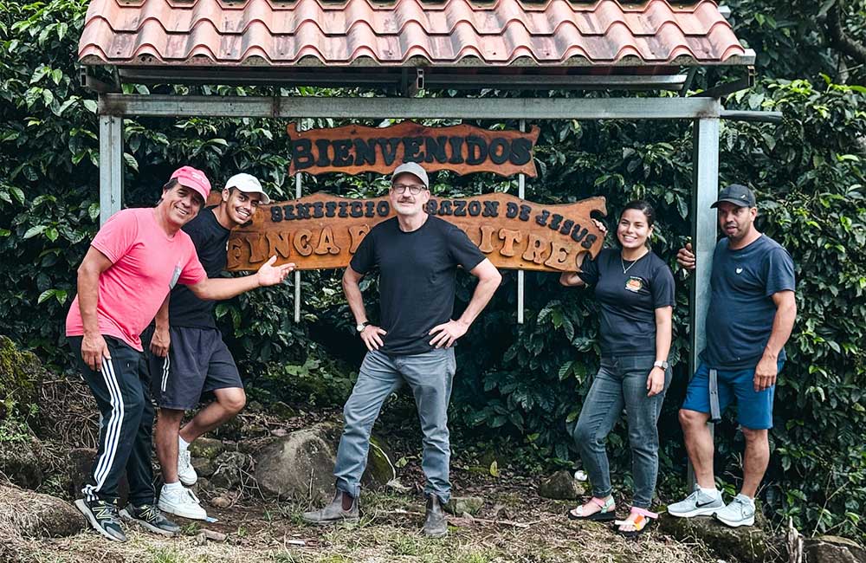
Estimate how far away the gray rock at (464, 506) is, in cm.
605.5
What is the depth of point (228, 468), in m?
6.238
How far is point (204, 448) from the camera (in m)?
6.453
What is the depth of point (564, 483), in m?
6.480
